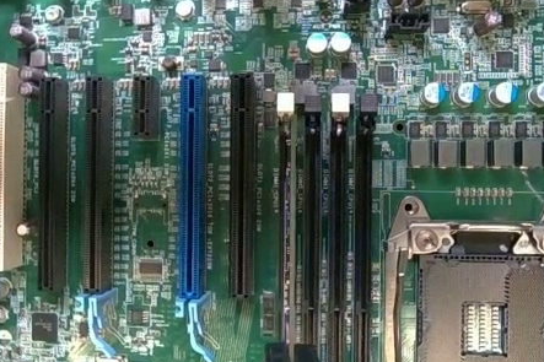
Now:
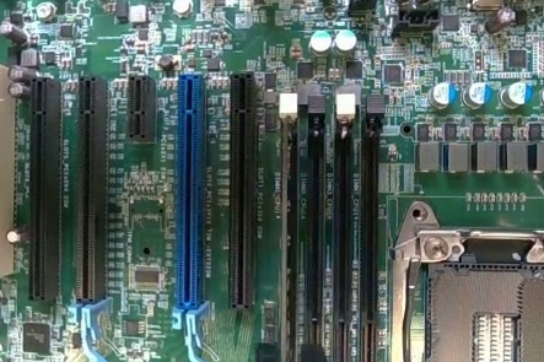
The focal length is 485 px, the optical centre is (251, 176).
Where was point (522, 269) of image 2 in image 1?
[509, 260]
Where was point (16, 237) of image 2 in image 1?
[25, 230]
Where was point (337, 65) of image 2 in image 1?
[332, 66]
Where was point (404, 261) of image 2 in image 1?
[396, 253]
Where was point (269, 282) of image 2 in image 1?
[267, 274]
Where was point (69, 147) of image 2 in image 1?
[76, 144]
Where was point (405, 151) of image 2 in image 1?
[398, 148]
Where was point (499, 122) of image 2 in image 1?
[487, 120]
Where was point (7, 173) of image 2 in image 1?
[17, 169]
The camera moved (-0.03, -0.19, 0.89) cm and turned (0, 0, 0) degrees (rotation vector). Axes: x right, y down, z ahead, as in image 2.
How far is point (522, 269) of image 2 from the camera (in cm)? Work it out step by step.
In image 1: (509, 260)
Lens distortion: small
Corrected for the turn = (509, 260) rotated by (0, 0, 0) degrees = (509, 260)
Shift in x = 509 - 522 = -13 px
Pixels from centre = 509 - 251 = 258 px
Depth = (focal length · move right - pixels from centre · move ahead) / shift = (485 · (-0.03) - 258 · 0.89) / (-13) = (-14.55 - 229.62) / (-13) = -244.17 / (-13) = 18.8 cm
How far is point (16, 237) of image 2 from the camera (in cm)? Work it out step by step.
In image 1: (25, 230)
Lens distortion: small
Corrected for the turn = (25, 230) rotated by (0, 0, 0) degrees = (25, 230)
Shift in x = 25 - 16 = 9 px, too small to triangulate
Depth ≈ 19.0 cm
